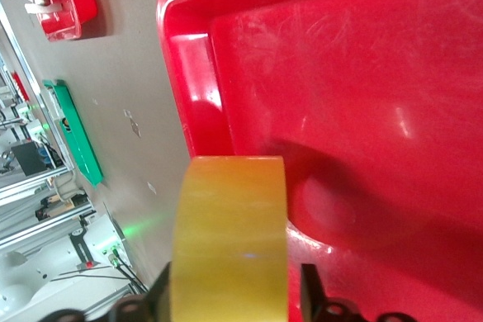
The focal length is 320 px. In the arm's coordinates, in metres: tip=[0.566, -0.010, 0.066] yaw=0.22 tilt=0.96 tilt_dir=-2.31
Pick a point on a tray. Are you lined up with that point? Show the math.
Tray: at (376, 75)
Spot straight below the gripper: (328, 217)
Offset right in the picture ≈ 0.013 m
Offset up in the picture ≈ 0.094 m
Picture right, in the arm's axes = (cos(yaw), sin(yaw)) = (cos(0.22), sin(0.22)) = (0.976, 0.218)
Picture up, in the arm's axes = (-sin(yaw), cos(yaw)) = (-0.218, 0.976)
Move = offset right × picture right + offset up × picture up = 0.013 × (0.976, 0.218) + 0.094 × (-0.218, 0.976) = (-0.008, 0.095) m
Goal = tip + move = (0.566, -0.010) + (-0.008, 0.095) = (0.558, 0.085) m
Distance to move = √((-0.008)² + 0.095²) = 0.095 m
Lined up (within 0.02 m)? 0.095 ≥ 0.02, so no
